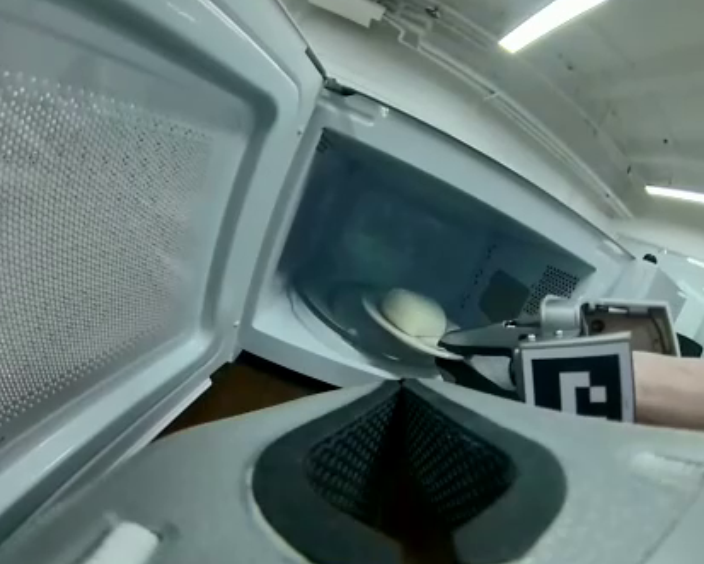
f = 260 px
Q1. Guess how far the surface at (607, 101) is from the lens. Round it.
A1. The depth is 2.0 m.

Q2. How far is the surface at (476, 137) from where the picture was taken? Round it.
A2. The depth is 2.9 m.

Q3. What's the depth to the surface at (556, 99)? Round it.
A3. About 2.3 m from the camera.

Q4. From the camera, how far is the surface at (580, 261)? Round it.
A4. Approximately 0.2 m.

